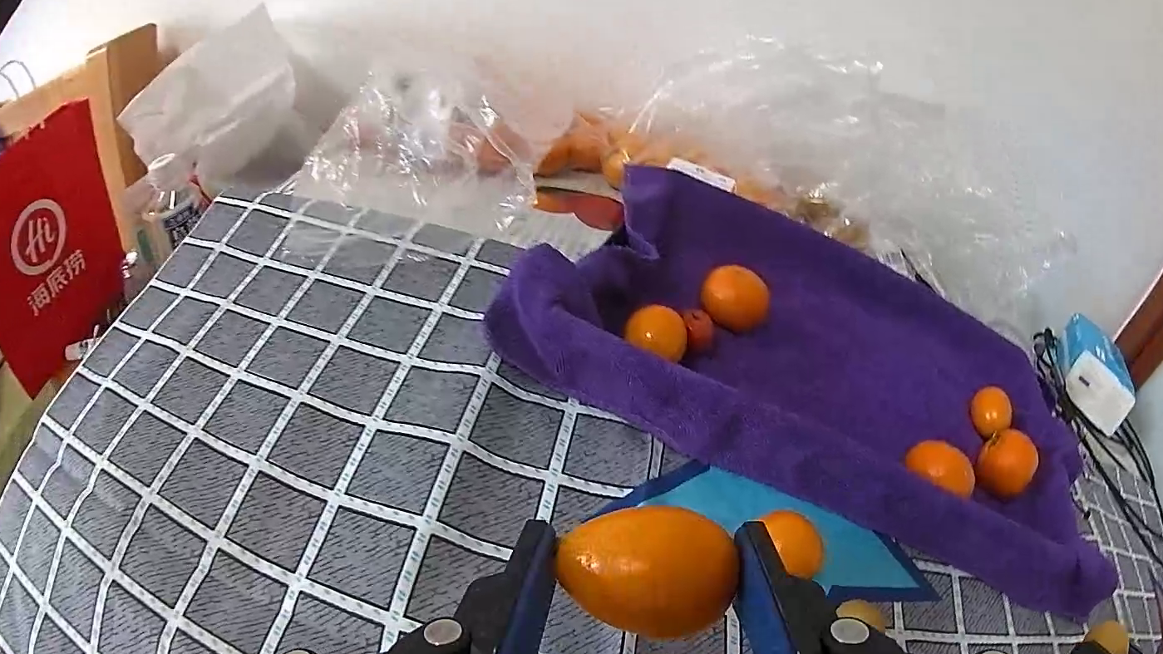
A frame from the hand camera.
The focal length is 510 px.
Question: From the camera's view, is it untrue that the oval orange fruit at column 733, row 293 is not to the left of the rounder orange fruit at column 932, row 459?
a. yes
b. no
Answer: a

Question: If this image were shown on a transparent display and viewed from its back, is the rounder orange fruit at column 932, row 459 to the left or right of the oval orange fruit at column 733, row 293?
a. left
b. right
Answer: a

Question: In a NumPy image array indexed as img[row, col] with row 0 at the top, is the row index of the oval orange fruit at column 733, row 293 smaller than that of the rounder orange fruit at column 932, row 459?
a. yes
b. no
Answer: a

Question: Suppose you stand behind the camera facing the same way. Which shoulder, left or right, is the purple towel at column 862, row 365 farther from?
a. right
b. left
Answer: b

Question: Taking x to grow rightward, would the offset dx = x_centre - x_object for the purple towel at column 862, row 365 be negative or positive?
a. negative
b. positive
Answer: a

